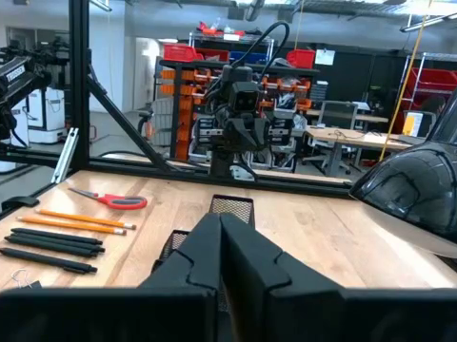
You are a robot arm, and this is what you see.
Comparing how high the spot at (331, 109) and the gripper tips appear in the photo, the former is higher.
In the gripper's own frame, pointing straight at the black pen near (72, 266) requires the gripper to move down.
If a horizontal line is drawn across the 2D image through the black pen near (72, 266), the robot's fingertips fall above it.
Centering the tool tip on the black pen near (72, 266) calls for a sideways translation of 0.155 m left.
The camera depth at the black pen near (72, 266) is 0.388 m.
